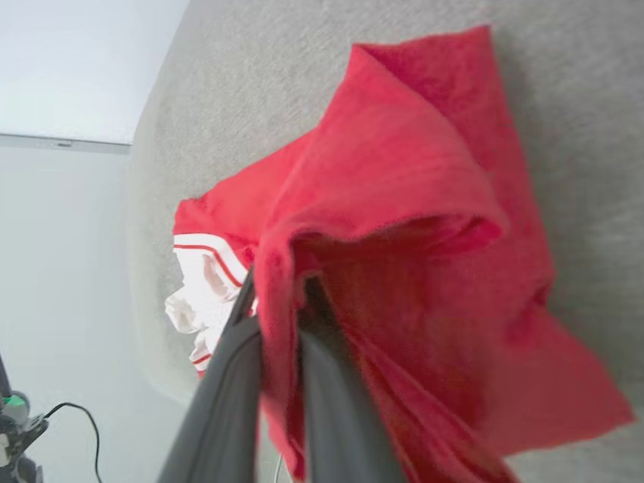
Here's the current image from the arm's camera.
[request] Is the point at column 221, row 226 less than 200 mm out from the lens? Format: JSON
[reply] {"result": false}
[request] Of the point at column 153, row 359 and the point at column 13, row 52, which one is farther from the camera? Format: JSON
[reply] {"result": "point at column 13, row 52"}
[request] Which is nearer to the camera, would you say: the point at column 199, row 5 or the point at column 4, row 465? Format: JSON
[reply] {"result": "point at column 4, row 465"}
